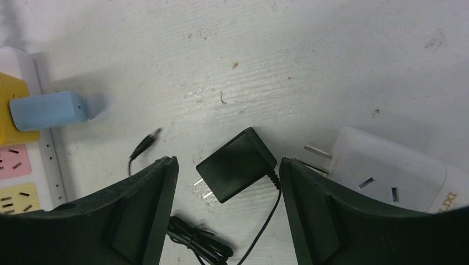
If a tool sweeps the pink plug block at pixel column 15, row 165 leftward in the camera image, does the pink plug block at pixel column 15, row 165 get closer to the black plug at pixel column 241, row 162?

no

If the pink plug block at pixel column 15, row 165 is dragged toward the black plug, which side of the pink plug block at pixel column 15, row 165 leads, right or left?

right

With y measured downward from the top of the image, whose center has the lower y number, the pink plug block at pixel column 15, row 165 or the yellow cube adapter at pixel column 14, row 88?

the yellow cube adapter

